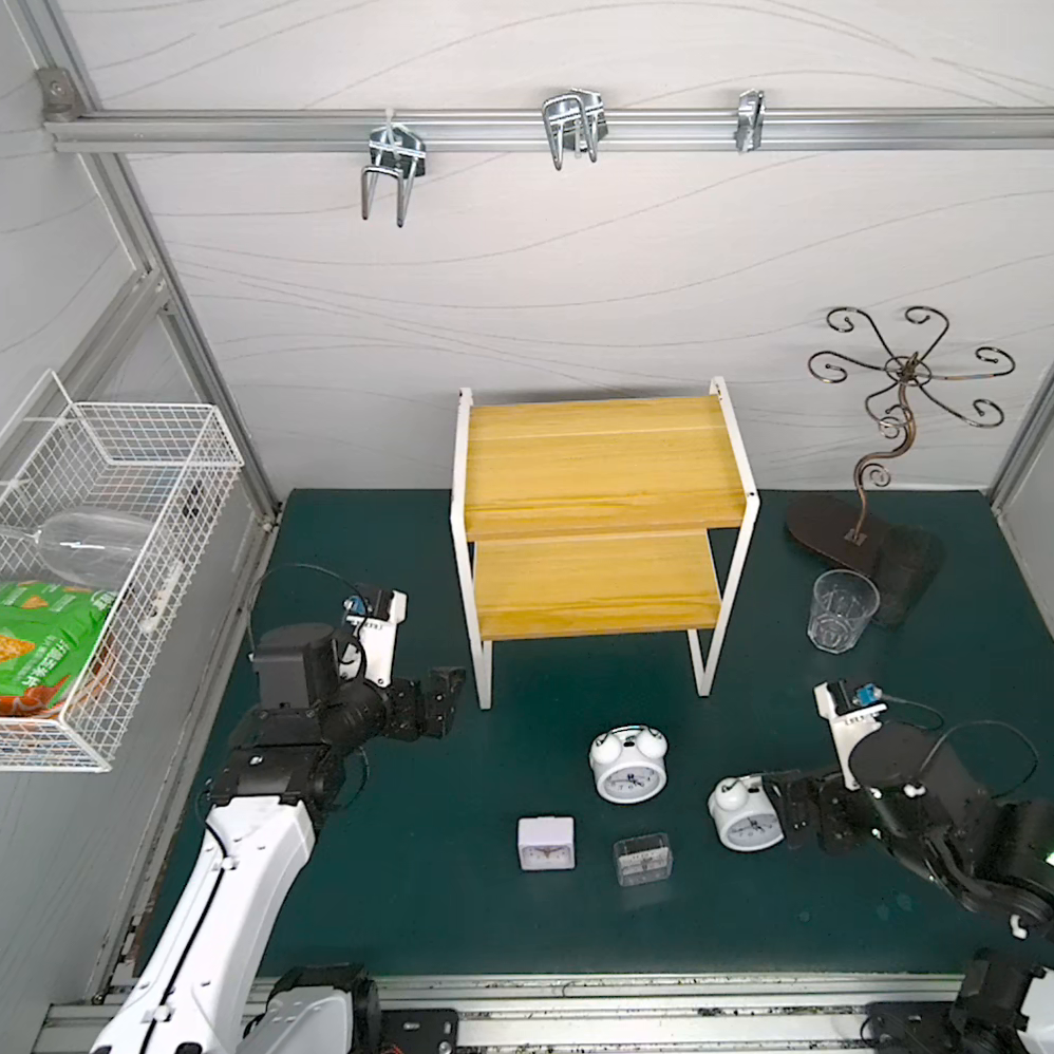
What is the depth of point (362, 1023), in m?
0.660
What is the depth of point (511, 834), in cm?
82.7
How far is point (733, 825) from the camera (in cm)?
82.9
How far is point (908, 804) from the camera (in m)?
0.539
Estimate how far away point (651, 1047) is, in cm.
76.4
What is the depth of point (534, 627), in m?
0.885
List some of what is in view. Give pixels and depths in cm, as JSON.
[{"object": "white cube alarm clock", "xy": [546, 844], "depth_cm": 83.7}, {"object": "dark metal jewelry stand", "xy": [899, 566], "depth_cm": 100.1}, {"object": "clear drinking glass", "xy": [844, 601], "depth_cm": 106.6}]
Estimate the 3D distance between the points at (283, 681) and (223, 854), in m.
0.141
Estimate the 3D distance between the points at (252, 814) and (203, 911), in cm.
7.5
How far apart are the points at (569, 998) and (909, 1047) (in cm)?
33.2
